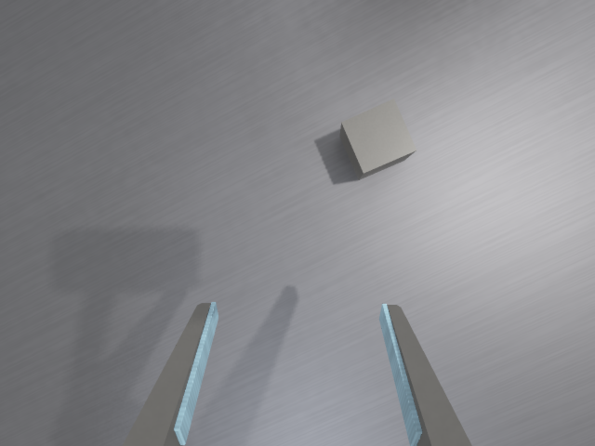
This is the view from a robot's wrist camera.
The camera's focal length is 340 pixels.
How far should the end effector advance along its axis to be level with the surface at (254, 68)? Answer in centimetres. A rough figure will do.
Approximately 13 centimetres
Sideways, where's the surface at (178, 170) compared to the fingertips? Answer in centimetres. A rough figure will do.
7 centimetres to the left
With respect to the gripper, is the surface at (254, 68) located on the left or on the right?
Left
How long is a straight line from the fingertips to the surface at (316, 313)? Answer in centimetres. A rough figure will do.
Approximately 8 centimetres
